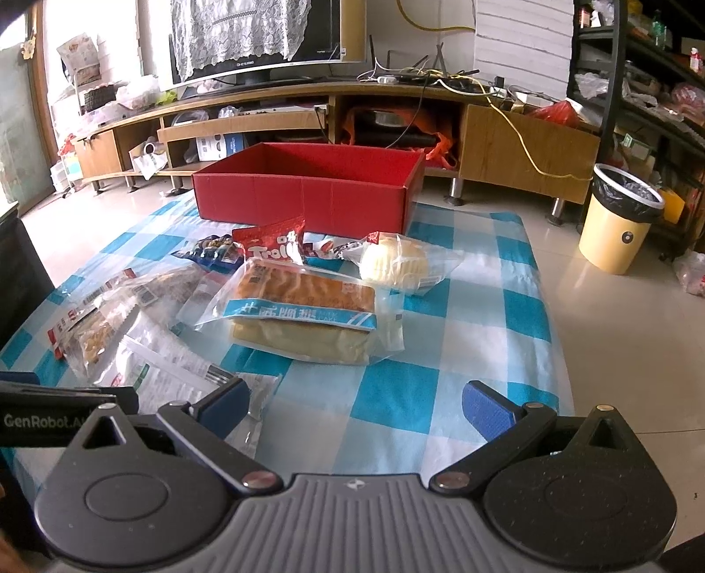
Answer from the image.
> Which one's further back, point (283, 125) or the long wooden TV cabinet at pixel (506, 132)?
point (283, 125)
> How far does point (506, 521) sit from the long wooden TV cabinet at pixel (506, 132) (cm)? Leave out the unit.
97.1
> Less than 50cm from the camera: is that where point (247, 192) is? Answer yes or no.
yes
